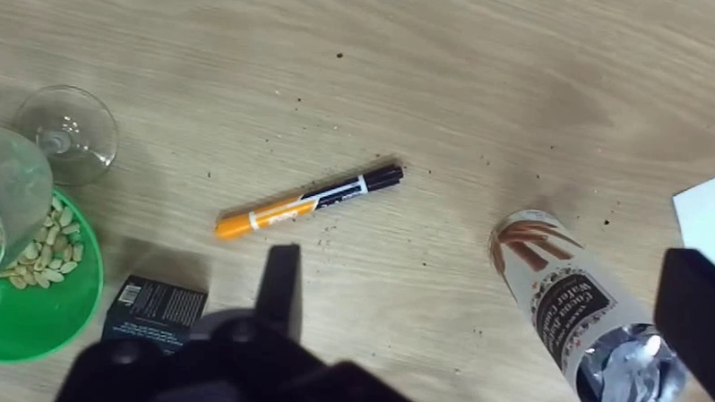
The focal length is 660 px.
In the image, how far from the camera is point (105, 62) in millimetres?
503

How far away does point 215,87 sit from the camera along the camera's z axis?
511 millimetres

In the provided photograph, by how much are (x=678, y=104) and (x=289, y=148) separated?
31.6 cm

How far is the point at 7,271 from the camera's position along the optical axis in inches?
21.22

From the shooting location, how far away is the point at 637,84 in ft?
1.714

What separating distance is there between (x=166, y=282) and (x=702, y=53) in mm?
475

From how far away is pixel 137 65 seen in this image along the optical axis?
1.655ft

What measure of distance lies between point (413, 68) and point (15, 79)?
1.003 feet

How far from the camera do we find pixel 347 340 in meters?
0.585

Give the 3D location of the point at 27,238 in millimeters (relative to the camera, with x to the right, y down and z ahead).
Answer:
(-183, 21, 366)

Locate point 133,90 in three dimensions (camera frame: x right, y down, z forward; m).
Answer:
(-0.174, -0.086, 0.510)

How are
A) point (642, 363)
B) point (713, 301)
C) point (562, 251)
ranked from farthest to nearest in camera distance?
1. point (562, 251)
2. point (642, 363)
3. point (713, 301)

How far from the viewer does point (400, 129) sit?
0.526 metres

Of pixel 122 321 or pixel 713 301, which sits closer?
pixel 713 301

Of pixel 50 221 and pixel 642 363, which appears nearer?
pixel 642 363

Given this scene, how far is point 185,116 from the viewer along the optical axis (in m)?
0.518

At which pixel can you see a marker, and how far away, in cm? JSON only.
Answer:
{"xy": [309, 201], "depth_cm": 52.5}

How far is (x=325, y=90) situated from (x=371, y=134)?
0.050 metres
